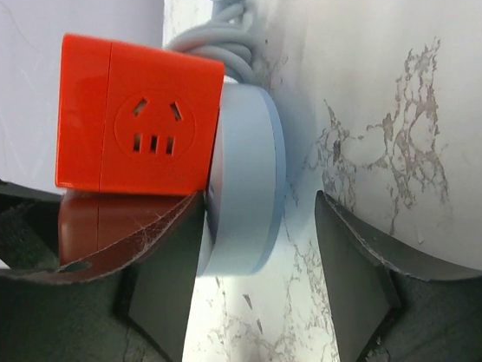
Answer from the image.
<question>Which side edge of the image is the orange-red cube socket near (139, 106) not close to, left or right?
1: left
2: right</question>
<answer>2</answer>
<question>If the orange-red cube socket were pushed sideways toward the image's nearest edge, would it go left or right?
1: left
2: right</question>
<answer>1</answer>
